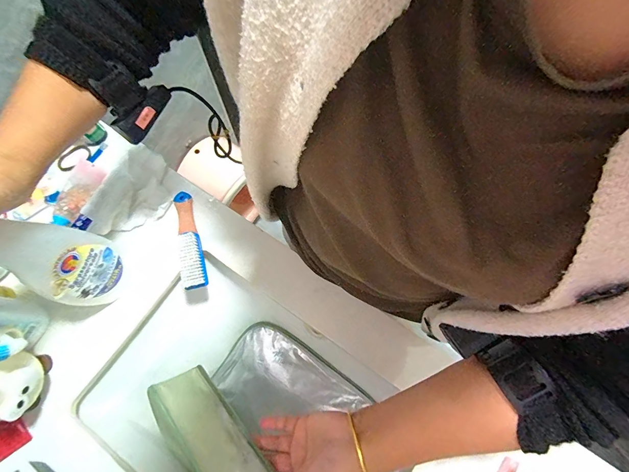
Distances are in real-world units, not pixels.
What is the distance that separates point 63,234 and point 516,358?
1.568ft

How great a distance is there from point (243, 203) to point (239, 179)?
0.386 meters

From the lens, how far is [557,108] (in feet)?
0.418

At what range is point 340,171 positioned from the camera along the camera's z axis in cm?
19.4

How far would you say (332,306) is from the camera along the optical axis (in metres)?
0.500

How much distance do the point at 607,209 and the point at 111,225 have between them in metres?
0.596

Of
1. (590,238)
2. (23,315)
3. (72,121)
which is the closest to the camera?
(590,238)

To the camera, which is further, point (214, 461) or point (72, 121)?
point (214, 461)

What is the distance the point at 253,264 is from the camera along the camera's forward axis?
514mm

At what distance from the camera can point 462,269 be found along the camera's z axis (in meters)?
0.178

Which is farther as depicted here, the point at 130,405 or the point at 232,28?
the point at 130,405

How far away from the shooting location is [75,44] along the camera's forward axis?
29.0 centimetres

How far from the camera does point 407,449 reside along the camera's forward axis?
0.933 ft

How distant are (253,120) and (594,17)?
16.3 cm

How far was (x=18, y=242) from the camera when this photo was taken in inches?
13.13

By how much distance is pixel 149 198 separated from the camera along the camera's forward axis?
55.7cm

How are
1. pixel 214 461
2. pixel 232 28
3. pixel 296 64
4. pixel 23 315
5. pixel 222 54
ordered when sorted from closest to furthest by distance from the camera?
pixel 296 64 → pixel 232 28 → pixel 222 54 → pixel 214 461 → pixel 23 315

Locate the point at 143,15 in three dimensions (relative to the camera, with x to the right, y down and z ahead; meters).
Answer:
(-0.161, -0.209, 0.311)

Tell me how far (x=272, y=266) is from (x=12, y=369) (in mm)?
343

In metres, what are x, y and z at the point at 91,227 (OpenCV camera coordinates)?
(-0.350, -0.013, 0.517)

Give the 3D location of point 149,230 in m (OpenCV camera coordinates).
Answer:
(-0.271, -0.009, 0.542)

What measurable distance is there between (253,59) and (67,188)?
1.725 feet

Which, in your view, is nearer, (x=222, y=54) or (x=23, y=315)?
(x=222, y=54)
